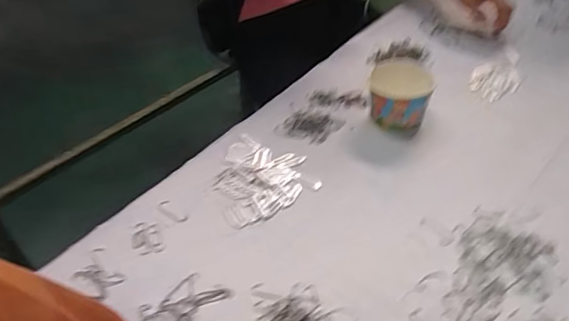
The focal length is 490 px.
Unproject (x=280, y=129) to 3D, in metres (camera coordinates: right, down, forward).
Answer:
(-0.006, -0.046, 0.733)

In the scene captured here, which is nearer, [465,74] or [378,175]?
[378,175]

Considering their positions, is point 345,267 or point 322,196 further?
point 322,196

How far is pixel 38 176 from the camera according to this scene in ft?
4.344

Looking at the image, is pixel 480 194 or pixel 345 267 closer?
pixel 345 267

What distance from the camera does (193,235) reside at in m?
0.602

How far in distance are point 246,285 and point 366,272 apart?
137mm

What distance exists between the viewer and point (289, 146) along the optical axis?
710 mm

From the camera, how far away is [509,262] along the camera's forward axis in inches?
21.94

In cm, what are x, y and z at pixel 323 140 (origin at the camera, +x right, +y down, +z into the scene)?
(5.8, -3.0, 71.9)

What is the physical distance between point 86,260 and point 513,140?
60.3 centimetres

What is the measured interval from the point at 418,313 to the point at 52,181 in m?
1.522

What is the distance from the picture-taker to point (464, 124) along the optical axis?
74.6 cm

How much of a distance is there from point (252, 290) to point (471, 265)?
250mm

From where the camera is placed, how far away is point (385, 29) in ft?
3.039

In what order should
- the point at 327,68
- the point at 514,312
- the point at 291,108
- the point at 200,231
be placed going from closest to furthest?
the point at 514,312 → the point at 200,231 → the point at 291,108 → the point at 327,68

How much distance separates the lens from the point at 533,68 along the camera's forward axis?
33.12 inches

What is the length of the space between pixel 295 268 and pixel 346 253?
6.5cm

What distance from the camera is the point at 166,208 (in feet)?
2.082

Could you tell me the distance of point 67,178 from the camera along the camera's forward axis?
172.6 centimetres

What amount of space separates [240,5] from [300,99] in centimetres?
37.1

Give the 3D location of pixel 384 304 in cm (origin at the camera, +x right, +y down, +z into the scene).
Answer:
(10.8, 15.6, 52.7)

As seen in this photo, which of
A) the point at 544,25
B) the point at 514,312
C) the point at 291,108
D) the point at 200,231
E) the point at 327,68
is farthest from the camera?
the point at 544,25
